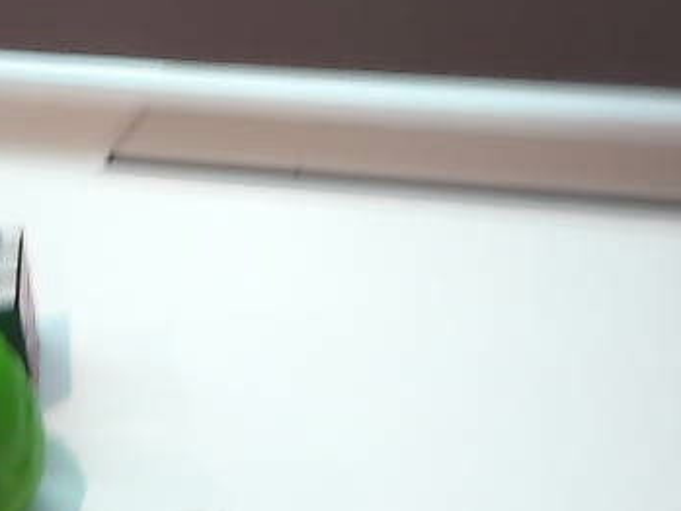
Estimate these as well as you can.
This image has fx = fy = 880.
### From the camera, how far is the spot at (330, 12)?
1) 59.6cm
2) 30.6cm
1

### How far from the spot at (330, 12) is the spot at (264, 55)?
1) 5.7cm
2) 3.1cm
1

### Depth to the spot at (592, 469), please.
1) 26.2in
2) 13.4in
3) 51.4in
2

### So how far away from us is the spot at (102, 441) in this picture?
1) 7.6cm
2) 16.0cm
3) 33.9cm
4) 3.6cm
3

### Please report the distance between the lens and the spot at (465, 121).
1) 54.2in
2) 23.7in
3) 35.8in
2

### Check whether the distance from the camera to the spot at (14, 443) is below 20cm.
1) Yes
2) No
2

